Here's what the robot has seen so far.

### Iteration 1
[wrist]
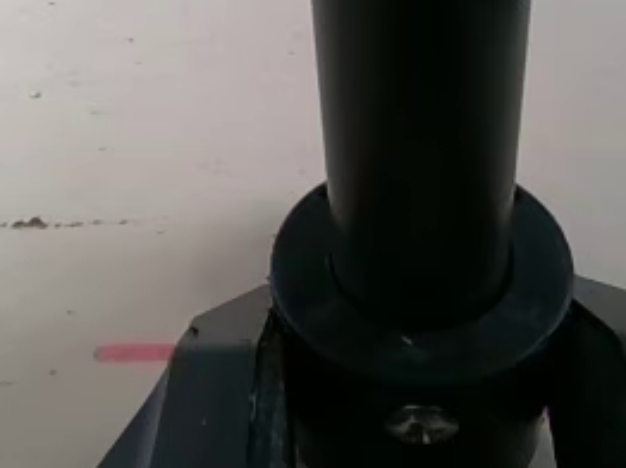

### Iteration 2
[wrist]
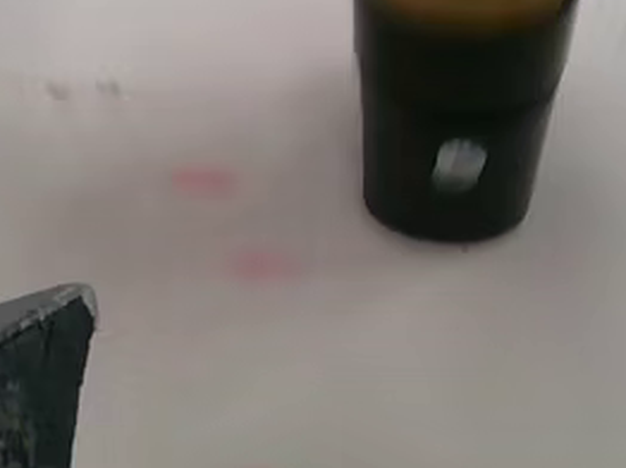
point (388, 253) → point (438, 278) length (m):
0.008
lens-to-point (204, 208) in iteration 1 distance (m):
0.116
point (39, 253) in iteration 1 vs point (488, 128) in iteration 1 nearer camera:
point (488, 128) in iteration 1
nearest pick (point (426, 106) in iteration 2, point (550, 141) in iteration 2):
point (426, 106) in iteration 2
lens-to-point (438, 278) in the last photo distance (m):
0.139
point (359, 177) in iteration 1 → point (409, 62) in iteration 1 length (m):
0.011
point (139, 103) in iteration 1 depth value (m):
0.128
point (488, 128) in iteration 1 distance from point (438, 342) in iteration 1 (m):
0.019
